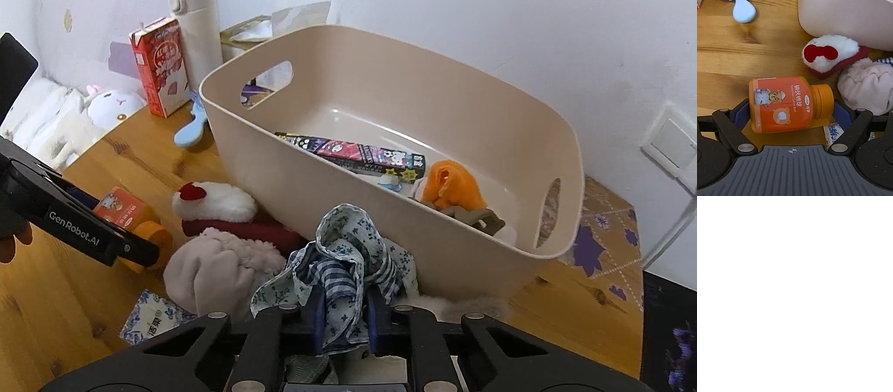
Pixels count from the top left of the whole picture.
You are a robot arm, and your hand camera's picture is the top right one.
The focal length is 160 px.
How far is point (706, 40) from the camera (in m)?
0.195
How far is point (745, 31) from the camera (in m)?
0.218
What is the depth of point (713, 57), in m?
0.191
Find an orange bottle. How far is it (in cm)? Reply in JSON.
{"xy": [784, 103], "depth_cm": 12.7}
